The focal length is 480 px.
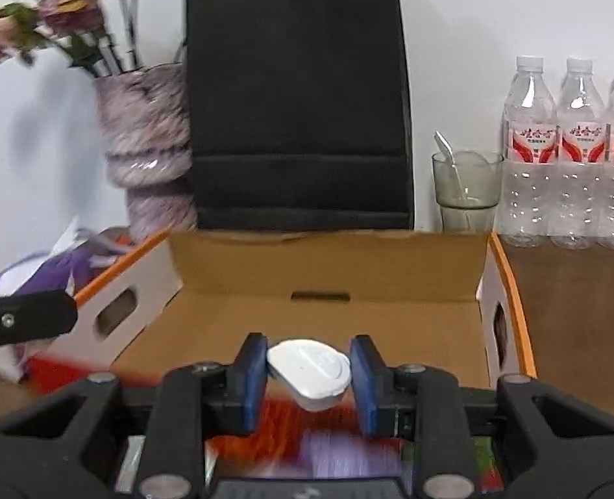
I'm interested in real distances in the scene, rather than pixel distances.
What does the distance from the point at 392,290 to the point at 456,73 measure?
11.10 inches

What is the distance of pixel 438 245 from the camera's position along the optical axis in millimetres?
427

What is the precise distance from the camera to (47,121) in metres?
0.749

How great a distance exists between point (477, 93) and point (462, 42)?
6.5cm

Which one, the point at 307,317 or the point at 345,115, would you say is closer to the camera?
the point at 307,317

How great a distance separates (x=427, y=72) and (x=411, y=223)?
19.4 cm

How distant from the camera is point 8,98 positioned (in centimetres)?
75.9

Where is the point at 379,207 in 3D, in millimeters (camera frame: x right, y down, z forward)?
(77, -44, 510)

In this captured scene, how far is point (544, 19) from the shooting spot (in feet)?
1.557

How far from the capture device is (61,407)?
7.8 cm

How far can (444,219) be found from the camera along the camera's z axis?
561 millimetres

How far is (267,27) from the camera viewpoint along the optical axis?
483mm

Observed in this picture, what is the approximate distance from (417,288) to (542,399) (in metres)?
0.370

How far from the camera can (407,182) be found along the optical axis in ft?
1.605

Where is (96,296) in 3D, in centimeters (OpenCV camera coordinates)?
(-17.6, 4.0, 37.5)

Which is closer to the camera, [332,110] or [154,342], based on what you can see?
[154,342]

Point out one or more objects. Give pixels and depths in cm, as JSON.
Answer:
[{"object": "black paper bag", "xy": [298, 102], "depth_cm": 49.9}, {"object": "open cardboard box", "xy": [333, 277], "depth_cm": 46.3}]
